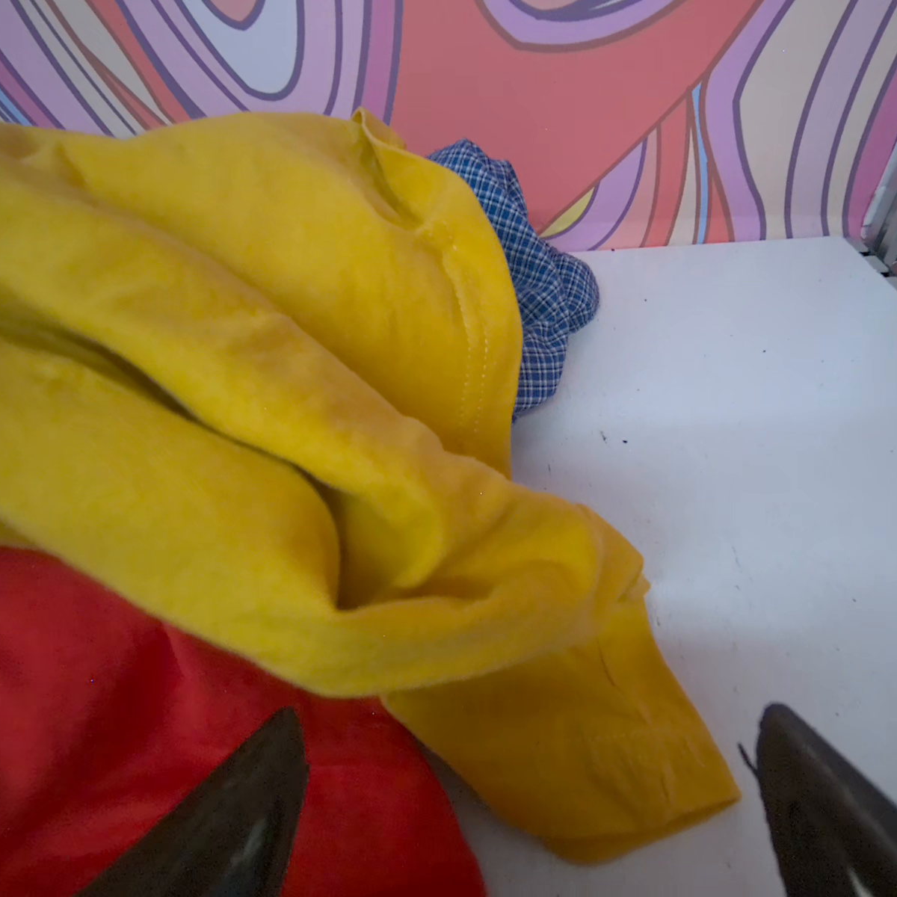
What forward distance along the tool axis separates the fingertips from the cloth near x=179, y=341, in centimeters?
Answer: About 2.6 cm
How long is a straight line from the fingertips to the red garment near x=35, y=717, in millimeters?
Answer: About 94 mm
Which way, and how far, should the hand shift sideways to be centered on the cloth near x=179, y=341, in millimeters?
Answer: 59 mm left
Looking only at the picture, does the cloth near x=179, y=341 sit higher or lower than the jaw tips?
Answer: Higher
